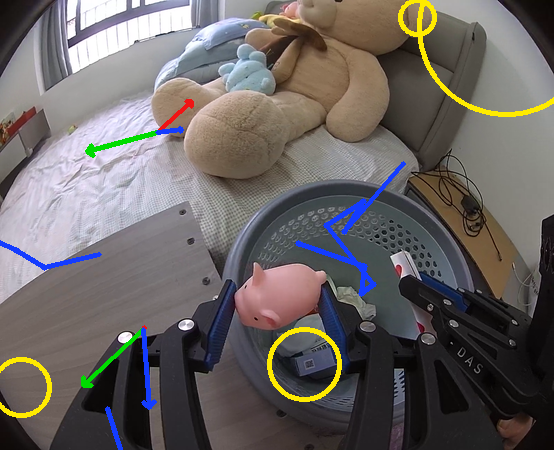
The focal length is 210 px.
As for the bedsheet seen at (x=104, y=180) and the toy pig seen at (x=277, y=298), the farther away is the bedsheet.
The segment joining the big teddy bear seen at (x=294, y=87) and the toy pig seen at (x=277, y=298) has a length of 71.6 cm.
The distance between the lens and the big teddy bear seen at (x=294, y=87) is 59.1 cm.
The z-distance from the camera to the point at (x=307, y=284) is 10.7 cm.
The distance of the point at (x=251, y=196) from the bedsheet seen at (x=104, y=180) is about 43.2 cm.
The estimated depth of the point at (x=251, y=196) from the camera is 41.8 cm.
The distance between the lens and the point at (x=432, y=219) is 21.1 cm.
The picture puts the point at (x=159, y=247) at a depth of 20.9 cm.
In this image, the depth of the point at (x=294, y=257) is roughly 30.7 cm.
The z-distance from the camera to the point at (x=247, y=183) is 43.6 cm.
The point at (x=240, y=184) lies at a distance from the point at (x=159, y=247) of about 26.1 cm.
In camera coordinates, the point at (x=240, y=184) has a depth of 43.6 cm.
